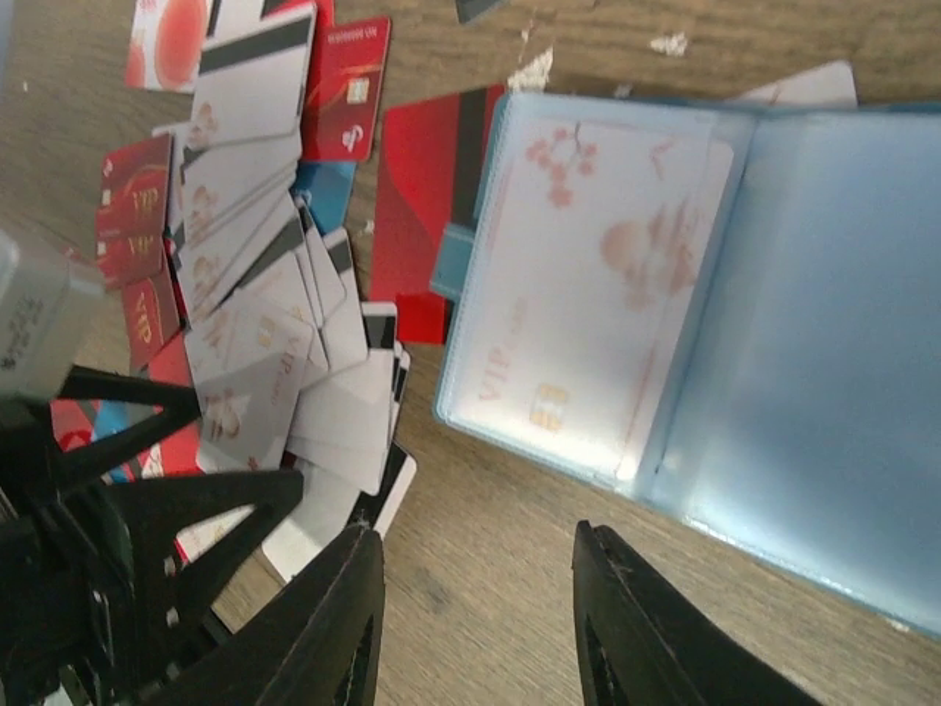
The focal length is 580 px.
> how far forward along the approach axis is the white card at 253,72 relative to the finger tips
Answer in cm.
20.9 centimeters.
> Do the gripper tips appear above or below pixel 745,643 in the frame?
Above.
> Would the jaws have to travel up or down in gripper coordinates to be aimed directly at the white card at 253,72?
Up.
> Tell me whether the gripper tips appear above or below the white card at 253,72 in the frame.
Below.
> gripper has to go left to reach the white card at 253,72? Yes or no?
Yes.
